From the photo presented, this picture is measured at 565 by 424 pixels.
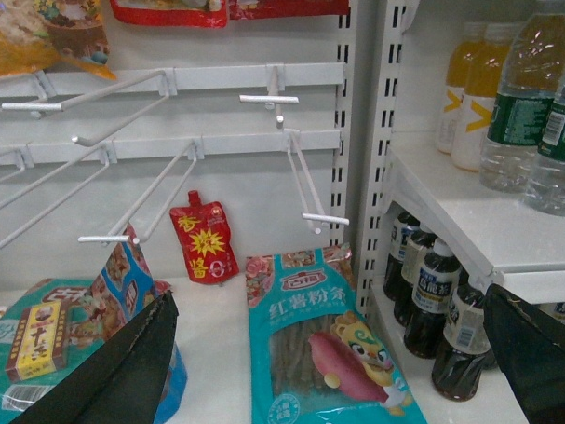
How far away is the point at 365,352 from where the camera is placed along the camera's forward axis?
0.491 metres

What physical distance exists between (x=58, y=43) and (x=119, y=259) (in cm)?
28.2

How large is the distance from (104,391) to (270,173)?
58.1 cm

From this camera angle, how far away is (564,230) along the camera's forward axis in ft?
1.218

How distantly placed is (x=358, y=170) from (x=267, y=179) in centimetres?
17.0

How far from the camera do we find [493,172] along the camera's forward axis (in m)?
0.454

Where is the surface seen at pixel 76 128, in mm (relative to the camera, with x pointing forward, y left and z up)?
(569, 307, 125)

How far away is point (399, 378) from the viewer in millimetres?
465

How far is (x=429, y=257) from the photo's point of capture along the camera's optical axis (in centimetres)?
53.3

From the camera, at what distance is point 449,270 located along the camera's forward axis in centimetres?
51.3

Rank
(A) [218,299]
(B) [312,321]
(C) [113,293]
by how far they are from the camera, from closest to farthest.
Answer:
1. (C) [113,293]
2. (B) [312,321]
3. (A) [218,299]

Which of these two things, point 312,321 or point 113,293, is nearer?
point 113,293

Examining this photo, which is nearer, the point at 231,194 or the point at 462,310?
the point at 462,310

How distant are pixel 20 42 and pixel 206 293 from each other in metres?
0.447

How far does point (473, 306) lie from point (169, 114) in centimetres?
49.5

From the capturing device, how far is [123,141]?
22.08 inches

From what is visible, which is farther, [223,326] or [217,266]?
[217,266]

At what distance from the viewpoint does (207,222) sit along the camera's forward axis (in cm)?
65.6

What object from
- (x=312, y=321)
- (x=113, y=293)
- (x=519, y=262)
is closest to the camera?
(x=519, y=262)

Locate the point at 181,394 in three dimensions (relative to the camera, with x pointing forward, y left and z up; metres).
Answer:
(0.483, 0.133, -0.240)

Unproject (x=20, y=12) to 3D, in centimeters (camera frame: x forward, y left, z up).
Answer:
(45.3, 30.7, 23.3)

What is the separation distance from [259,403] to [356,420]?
0.120m

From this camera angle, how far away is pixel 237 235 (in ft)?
2.260
